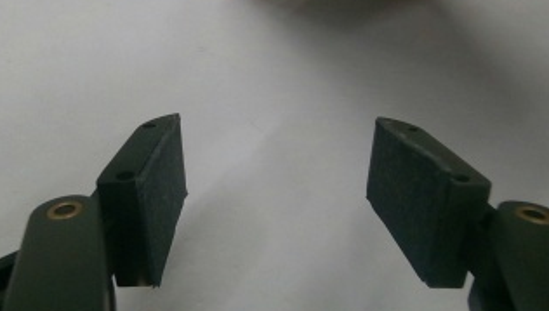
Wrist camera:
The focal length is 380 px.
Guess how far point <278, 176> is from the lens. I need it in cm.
14.2

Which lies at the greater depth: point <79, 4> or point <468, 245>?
point <79, 4>

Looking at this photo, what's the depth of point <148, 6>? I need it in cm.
17.6

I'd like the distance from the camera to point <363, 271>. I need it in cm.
13.0

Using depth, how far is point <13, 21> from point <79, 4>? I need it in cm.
2.9

